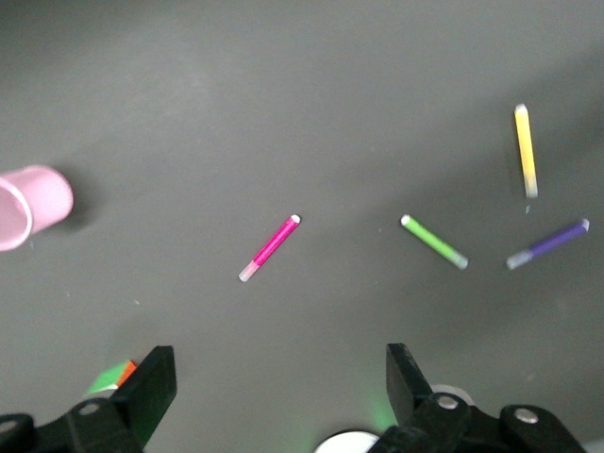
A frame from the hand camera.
Which image direction, right or left, takes a centred tool toward the pink cup located at column 36, row 195?
=> Left
To keep the pink cup located at column 36, row 195 from colliding with the pink marker located at column 293, row 222, which sideways direction in the image should it not be moved, right or left?
=> Right
